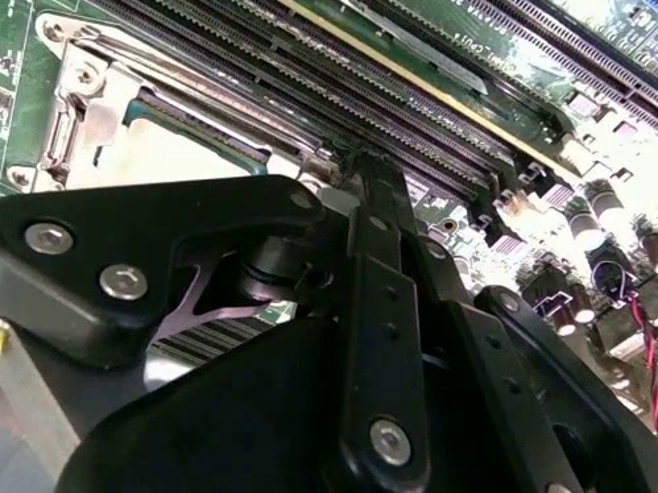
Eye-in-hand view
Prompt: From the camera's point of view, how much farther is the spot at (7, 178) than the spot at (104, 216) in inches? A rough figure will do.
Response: 4

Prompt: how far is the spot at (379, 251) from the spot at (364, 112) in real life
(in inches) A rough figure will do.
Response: 2

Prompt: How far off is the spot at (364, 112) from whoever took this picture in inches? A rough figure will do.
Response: 6

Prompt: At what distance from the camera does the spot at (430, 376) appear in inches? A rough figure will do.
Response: 4

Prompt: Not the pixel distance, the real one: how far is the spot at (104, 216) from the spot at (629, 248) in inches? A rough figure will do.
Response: 6

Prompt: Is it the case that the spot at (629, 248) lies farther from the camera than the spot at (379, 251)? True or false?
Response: true

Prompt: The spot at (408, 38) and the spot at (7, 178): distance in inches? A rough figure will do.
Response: 5

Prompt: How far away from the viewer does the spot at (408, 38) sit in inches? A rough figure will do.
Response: 5

